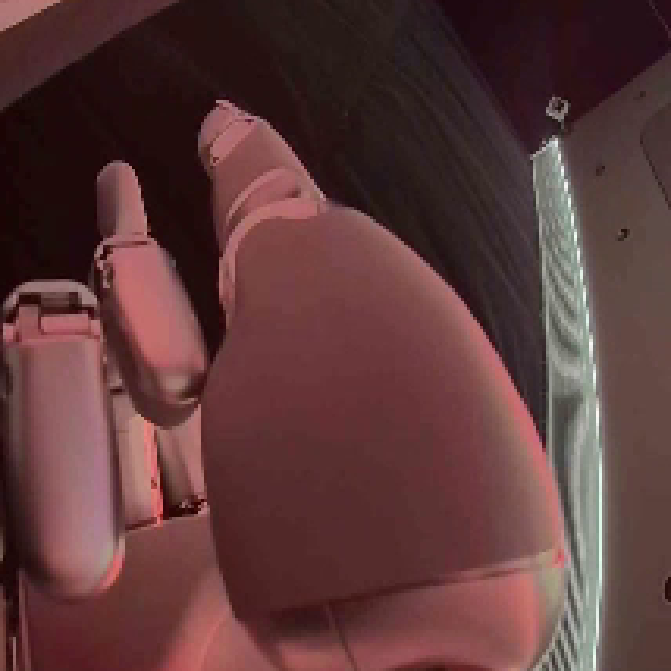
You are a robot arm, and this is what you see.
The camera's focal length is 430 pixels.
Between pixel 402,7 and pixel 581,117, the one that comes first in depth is pixel 402,7.
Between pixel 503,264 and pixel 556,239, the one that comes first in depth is pixel 503,264.
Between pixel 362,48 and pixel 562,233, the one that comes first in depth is pixel 362,48.
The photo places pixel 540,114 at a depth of 2.63 metres.
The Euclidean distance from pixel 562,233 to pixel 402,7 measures 1.35 metres.
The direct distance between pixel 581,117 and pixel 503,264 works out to 1.48 metres.
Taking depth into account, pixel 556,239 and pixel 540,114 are 0.82 metres apart.
